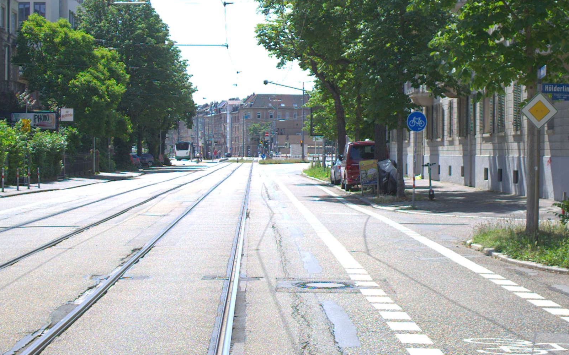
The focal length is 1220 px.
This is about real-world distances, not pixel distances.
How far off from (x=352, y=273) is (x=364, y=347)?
5.89 meters

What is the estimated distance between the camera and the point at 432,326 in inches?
435

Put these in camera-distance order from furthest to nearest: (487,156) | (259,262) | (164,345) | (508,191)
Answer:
(487,156), (508,191), (259,262), (164,345)

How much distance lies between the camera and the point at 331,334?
10445mm

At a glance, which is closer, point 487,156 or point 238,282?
point 238,282

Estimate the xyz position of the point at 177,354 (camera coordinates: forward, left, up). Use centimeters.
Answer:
(936, 83, -136)

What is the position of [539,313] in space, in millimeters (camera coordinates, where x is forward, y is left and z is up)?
(12220, -2545, -1354)

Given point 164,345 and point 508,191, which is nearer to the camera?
point 164,345

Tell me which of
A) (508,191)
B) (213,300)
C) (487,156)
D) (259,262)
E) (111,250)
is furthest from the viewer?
(487,156)

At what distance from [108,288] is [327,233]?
9343mm

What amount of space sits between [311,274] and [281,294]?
2143 millimetres

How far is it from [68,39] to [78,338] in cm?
7012

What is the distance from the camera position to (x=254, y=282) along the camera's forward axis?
14.7 m

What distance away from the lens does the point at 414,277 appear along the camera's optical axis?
50.1 feet

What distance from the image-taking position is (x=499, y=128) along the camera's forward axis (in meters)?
46.3

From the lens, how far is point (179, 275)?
15.3 metres

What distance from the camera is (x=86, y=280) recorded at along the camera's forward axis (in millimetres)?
14407

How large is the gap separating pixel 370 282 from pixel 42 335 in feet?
17.8

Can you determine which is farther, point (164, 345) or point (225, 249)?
point (225, 249)

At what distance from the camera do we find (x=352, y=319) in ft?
36.8

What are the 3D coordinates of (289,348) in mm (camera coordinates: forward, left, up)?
(9828, -40, -1372)

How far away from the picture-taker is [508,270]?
657 inches

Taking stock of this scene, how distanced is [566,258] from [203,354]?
8.97 meters
